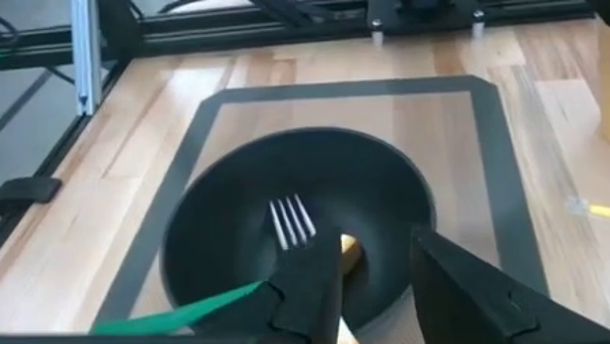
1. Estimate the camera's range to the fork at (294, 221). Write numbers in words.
Thirty centimetres
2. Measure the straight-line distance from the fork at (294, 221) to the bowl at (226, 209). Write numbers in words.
Five centimetres
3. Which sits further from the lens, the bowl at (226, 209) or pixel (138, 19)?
Pixel (138, 19)
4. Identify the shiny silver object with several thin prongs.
It is a metal fork.
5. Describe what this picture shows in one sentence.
A robot gripper's dark fingers reach over a black bowl with a fork in it, on a wooden tabletop marked with a dark tape outline.
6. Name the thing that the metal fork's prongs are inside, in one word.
Bowl
